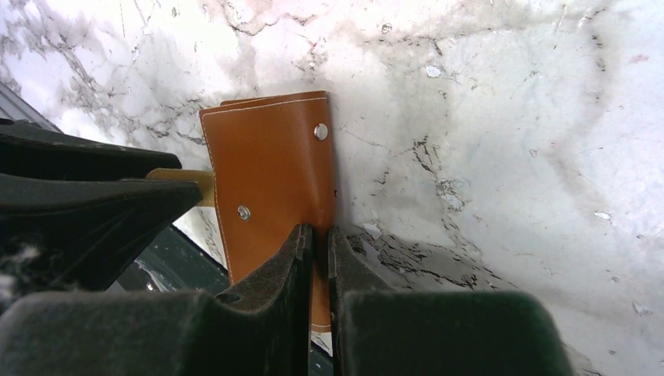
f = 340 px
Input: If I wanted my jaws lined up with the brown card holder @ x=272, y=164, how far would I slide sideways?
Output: Left: 22 millimeters
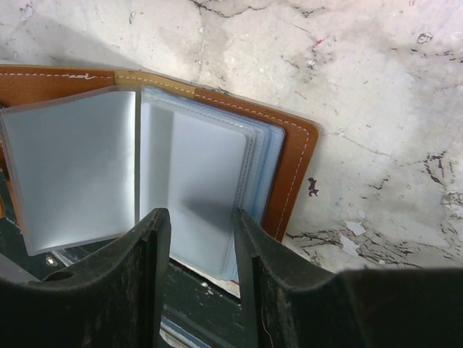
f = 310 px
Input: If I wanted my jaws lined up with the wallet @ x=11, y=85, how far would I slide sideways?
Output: Left: 82 millimeters
